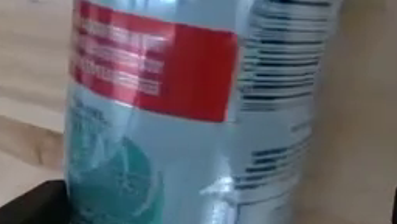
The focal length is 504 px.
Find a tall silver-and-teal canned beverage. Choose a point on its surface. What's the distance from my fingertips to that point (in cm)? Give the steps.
Where the fingertips would meet: at (245, 200), depth ≈ 10.9 cm
Tall silver-and-teal canned beverage: at (188, 147), depth ≈ 9.4 cm
Ahead = object depth − fingertip depth = 9.4 − 10.9 = -1.5 cm
Right of the fingertips ≈ -1.2 cm
Down from the fingertips ≈ -1.2 cm
Distance = √(ahead² + right² + down²) = √((-1.5)² + (-1.2)² + (-1.2)²) = 2.3 cm
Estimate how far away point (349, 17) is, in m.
0.13
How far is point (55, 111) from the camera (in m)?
0.18
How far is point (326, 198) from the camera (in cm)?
14.1
